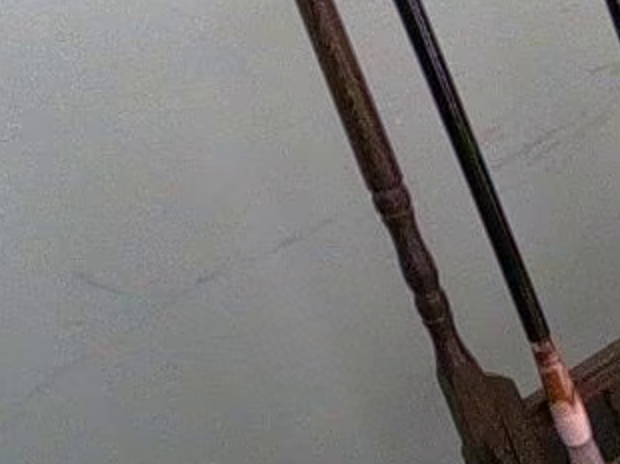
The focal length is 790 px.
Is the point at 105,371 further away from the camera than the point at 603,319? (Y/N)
N

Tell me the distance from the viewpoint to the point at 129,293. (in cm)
about 41.1 centimeters

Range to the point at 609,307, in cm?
about 48.5 centimeters

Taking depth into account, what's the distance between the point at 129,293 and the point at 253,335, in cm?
about 6.9 centimeters

